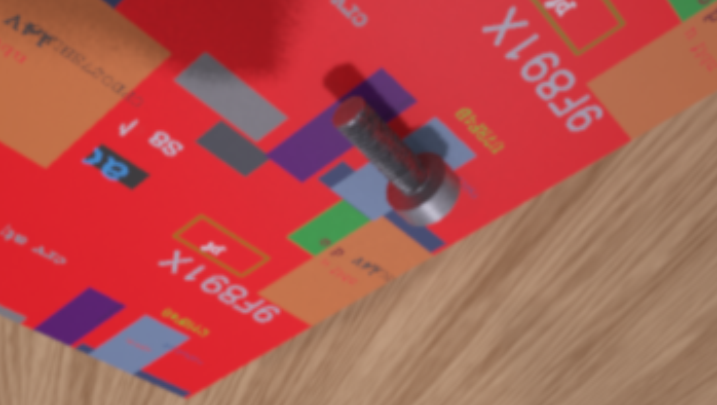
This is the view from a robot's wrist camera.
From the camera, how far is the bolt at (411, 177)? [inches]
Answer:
5.8 in
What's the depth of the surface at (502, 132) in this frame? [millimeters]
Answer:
155 mm
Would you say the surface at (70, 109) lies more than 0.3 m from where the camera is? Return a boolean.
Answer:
false
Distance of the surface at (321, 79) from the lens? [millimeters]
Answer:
140 mm
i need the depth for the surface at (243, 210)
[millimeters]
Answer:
165 mm
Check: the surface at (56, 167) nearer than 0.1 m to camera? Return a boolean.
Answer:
false
